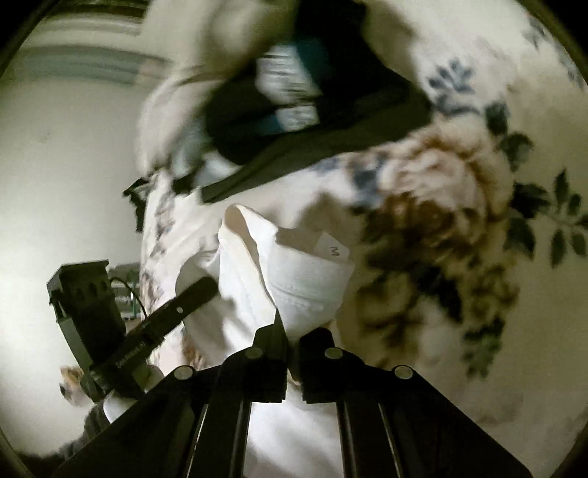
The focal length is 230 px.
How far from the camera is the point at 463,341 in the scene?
10.1cm

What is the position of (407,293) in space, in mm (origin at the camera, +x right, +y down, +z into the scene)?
(76, 29, 134)

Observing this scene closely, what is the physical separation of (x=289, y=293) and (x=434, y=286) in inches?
3.76

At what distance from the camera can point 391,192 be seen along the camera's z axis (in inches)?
5.74

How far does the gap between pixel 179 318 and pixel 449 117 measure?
0.287 meters

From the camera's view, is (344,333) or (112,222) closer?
(344,333)

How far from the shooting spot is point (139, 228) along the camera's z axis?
5.124ft

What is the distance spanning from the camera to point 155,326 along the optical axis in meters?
0.181

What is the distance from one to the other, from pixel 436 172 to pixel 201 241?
1.015 feet

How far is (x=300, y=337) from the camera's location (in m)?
0.093

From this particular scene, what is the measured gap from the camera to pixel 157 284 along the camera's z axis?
513 mm

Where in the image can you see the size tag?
(335, 251)

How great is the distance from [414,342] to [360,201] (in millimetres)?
110

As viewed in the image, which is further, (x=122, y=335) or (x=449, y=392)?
(x=122, y=335)

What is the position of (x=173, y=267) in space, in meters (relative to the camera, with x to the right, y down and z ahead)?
(-0.238, 0.037, 0.403)

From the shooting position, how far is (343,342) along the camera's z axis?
0.164 meters

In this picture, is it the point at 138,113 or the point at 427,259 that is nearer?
the point at 427,259

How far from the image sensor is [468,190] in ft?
0.348
